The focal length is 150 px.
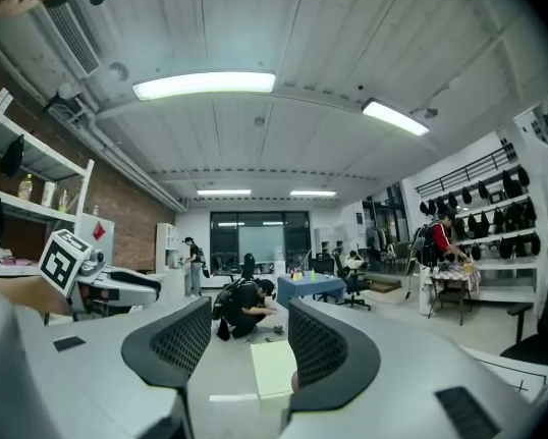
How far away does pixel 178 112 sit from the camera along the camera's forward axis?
4.847 ft

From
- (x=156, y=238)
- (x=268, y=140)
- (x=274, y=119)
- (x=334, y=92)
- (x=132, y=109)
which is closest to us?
(x=132, y=109)

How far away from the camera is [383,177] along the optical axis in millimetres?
3836

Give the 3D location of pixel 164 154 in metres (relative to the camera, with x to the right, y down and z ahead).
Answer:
(-1.884, -1.173, 2.175)

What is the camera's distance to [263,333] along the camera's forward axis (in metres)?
1.875

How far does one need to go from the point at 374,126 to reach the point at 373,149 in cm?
64.8

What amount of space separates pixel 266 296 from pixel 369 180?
3948 mm

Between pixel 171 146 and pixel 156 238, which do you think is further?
pixel 156 238

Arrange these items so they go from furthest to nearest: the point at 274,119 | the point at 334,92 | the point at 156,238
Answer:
the point at 156,238, the point at 274,119, the point at 334,92

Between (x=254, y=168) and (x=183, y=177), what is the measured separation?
1.513 meters

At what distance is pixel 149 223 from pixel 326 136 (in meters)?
3.915

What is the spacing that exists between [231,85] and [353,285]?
10.430ft

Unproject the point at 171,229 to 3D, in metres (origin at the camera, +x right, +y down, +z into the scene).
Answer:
(-2.613, 0.258, 3.416)

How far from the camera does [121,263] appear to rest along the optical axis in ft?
5.798

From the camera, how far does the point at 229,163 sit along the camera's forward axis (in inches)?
111.04

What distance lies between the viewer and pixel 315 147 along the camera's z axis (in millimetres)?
2557

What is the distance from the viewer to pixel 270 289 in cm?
187.5

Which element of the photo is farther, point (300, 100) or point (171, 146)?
point (171, 146)

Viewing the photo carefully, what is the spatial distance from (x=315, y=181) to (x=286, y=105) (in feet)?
6.881

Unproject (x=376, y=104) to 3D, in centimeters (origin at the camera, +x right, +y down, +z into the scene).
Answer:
(107.9, -115.8, 124.8)

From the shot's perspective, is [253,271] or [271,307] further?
[253,271]

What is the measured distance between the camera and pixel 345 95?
1.522 m

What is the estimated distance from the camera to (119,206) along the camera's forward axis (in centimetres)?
180.5
